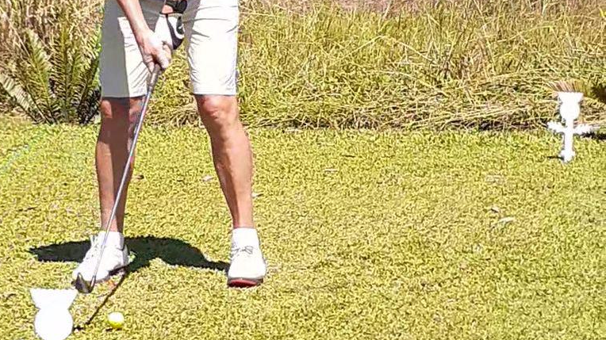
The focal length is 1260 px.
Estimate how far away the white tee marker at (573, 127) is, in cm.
588.7
